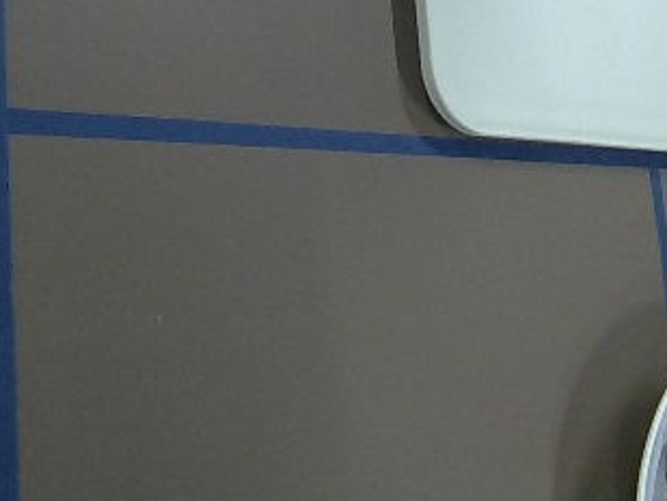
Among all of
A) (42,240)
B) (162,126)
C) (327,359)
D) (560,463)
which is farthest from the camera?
(560,463)

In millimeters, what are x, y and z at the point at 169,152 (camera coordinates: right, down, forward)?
(-67, -40, 404)

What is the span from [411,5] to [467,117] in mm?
63

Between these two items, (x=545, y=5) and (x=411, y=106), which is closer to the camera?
(x=411, y=106)

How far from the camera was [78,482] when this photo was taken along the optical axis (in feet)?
1.195

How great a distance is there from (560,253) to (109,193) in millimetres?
262

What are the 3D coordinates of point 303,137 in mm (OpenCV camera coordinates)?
(-14, -51, 448)

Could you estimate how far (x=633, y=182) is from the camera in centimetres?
59.3

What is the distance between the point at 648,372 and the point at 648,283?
0.164 feet

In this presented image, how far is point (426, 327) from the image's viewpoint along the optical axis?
0.480 m

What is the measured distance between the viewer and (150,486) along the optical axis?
1.253 feet

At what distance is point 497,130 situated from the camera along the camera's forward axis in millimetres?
513

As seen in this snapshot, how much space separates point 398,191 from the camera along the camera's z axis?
47.9 centimetres

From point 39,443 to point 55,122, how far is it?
4.72 inches

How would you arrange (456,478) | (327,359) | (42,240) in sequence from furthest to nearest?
1. (456,478)
2. (327,359)
3. (42,240)

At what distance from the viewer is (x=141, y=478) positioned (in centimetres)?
38.0

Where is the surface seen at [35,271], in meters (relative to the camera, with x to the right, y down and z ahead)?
(-0.110, 0.008, 0.363)

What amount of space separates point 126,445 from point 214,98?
0.148 metres

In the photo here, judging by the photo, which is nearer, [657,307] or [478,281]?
[478,281]

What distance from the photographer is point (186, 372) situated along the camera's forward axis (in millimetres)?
397

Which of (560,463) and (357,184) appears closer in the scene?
(357,184)

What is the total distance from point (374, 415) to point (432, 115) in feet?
0.494

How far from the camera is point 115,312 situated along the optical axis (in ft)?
1.250
